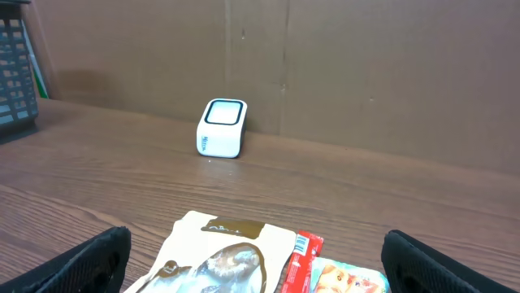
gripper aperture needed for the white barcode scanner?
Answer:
9.2cm
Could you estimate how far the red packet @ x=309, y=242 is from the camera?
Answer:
32.7cm
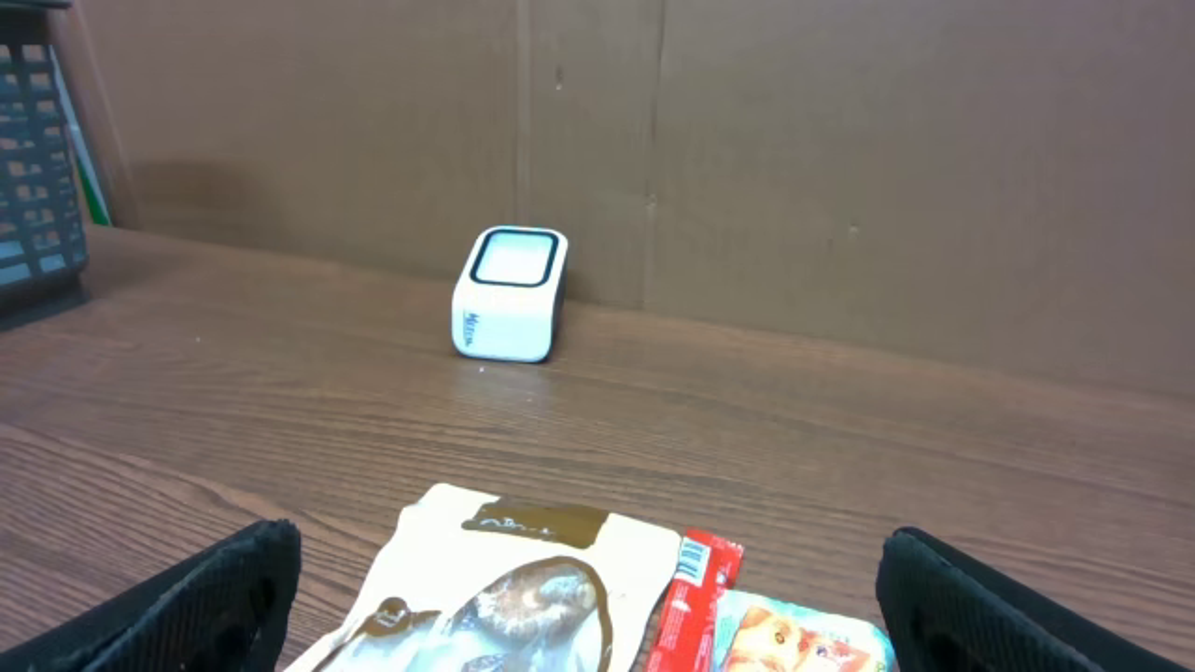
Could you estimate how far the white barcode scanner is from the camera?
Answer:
51.6cm
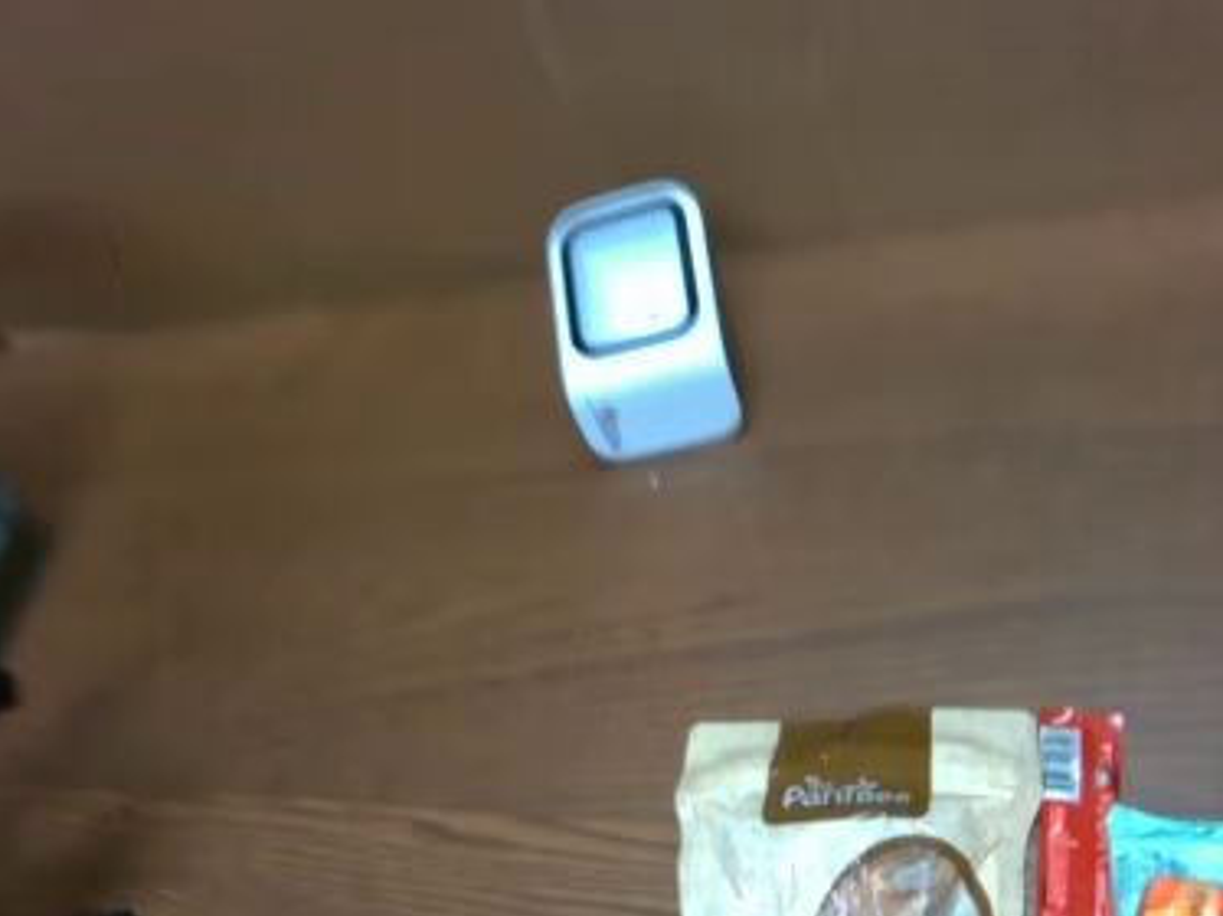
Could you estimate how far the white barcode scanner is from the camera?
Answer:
56.3cm
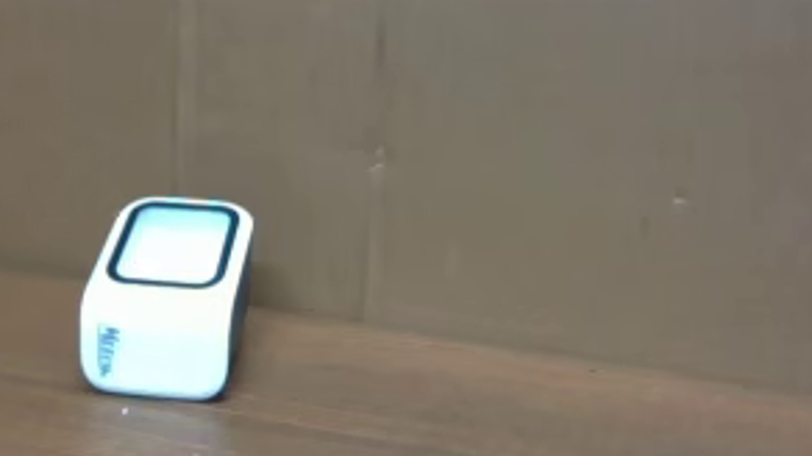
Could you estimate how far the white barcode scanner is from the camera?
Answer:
51.7cm
